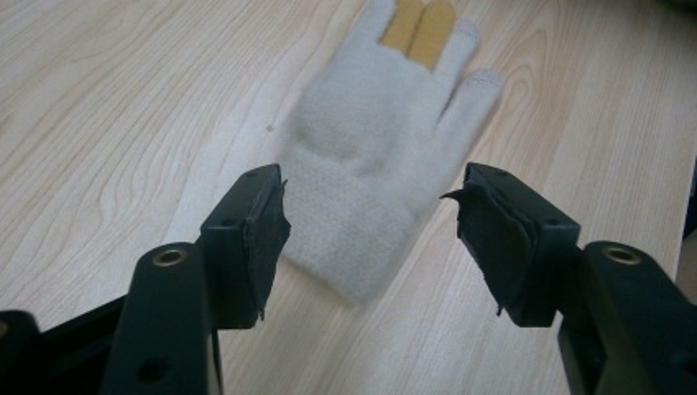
> Depth estimate for pixel 558,362, please.
Around 17.0cm.
> what is distance of pixel 398,38 to the camera
Around 21.5cm.
> Compute the norm of the vector from pixel 127,195 to pixel 17,134.
Around 7.0cm.
> Say whether pixel 255,250 sits closer to the lens than pixel 127,195 does. Return a boolean.
True
